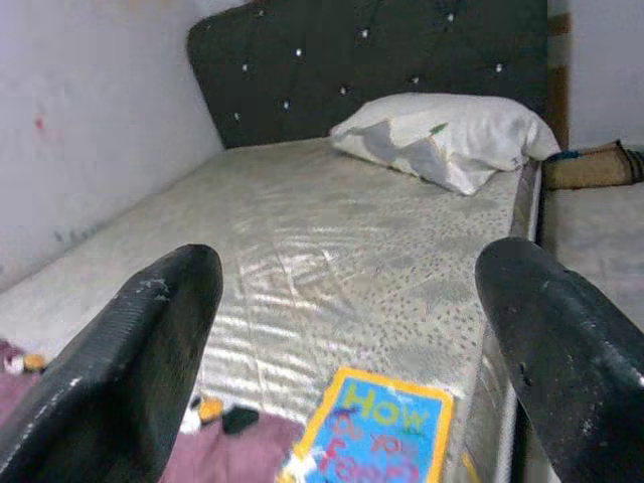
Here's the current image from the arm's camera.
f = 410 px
[INFO] the book @ (377, 428) camera distance: 18 inches
[INFO] spatial distance the spot at (5, 290) to the book @ (377, 428): 44 inches
[INFO] line length the spot at (250, 390) to the spot at (85, 345): 21 inches
